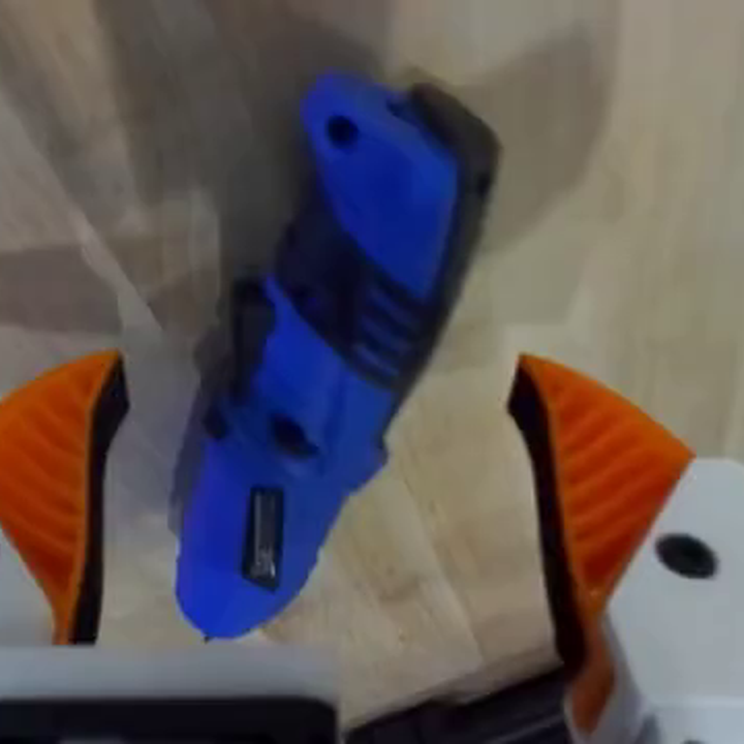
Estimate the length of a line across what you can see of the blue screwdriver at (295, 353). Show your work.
Actual size ~ 4.9 cm
Endpoints: (231, 330), (408, 395)
Apparent size = sqrt((408 - 231)**2 + (395 - 330)**2) = 189 px
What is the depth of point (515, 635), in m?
0.455
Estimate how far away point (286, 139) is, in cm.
18.7
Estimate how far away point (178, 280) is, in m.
0.210
